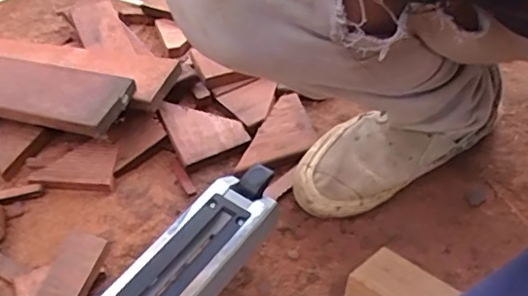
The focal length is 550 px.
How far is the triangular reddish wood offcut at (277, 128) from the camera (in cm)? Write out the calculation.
Edge pixels: (293, 93), (240, 171)
Actual size ≈ 11.5 cm
Size in the image = √((293 - 240)² + (171 - 93)²) = 94 px
Distance from the camera = focal length × actual size / size in the image = 550 × 11.5 / 94 = 67.3 cm
